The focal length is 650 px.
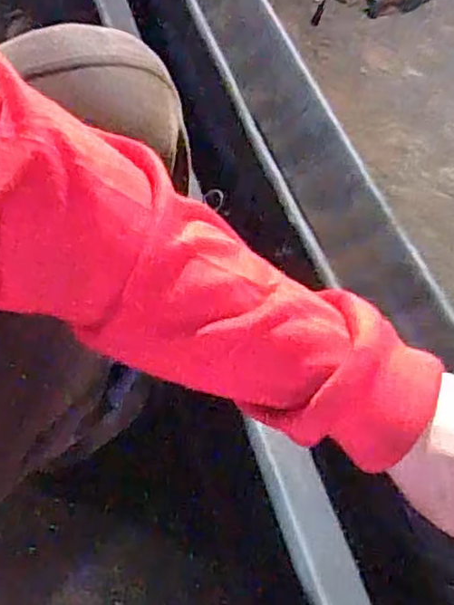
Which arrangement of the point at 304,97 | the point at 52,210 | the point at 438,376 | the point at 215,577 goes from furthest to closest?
the point at 215,577 → the point at 304,97 → the point at 438,376 → the point at 52,210

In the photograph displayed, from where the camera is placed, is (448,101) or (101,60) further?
(448,101)

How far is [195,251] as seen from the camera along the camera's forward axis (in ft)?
0.85

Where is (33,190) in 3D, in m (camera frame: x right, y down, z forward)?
(-0.071, -0.041, 0.235)

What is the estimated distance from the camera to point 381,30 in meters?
1.10

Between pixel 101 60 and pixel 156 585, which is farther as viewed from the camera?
pixel 156 585

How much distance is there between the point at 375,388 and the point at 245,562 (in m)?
0.44

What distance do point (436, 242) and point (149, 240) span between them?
0.69m

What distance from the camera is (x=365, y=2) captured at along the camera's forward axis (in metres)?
1.10

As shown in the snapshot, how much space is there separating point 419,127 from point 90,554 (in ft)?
2.44

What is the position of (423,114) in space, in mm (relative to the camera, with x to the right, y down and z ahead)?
(306, -294, 988)

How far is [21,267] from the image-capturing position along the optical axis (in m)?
0.25

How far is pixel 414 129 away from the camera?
97.1cm

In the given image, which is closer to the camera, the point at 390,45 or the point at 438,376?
the point at 438,376

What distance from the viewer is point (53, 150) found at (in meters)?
0.24

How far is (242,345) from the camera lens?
263 millimetres

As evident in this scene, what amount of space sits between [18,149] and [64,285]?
0.06 m

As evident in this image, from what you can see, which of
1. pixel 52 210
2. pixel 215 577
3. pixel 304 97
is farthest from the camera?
pixel 215 577

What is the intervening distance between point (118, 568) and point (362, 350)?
0.48 meters

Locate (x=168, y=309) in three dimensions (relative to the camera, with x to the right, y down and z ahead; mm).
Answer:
(-24, 2, 259)

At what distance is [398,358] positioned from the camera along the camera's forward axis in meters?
0.27

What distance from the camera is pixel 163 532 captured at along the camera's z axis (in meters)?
0.65

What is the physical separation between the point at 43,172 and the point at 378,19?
103.4 centimetres
